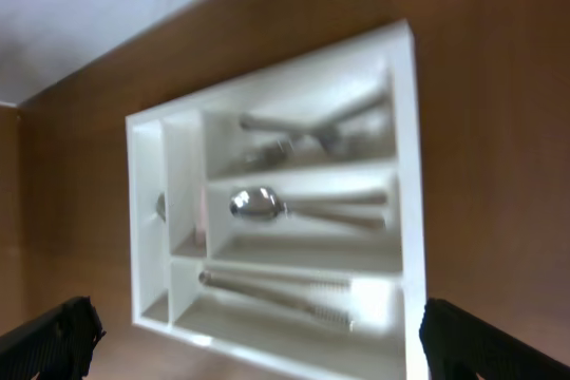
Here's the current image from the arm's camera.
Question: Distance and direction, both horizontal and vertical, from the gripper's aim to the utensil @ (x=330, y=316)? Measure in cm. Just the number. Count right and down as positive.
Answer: (8.2, 21.8)

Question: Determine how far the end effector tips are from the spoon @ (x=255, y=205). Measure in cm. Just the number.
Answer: 33.1

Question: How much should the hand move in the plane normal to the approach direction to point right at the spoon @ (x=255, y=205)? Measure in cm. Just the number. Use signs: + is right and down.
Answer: (-0.3, 12.4)

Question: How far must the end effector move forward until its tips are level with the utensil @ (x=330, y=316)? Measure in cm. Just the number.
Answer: 21.8

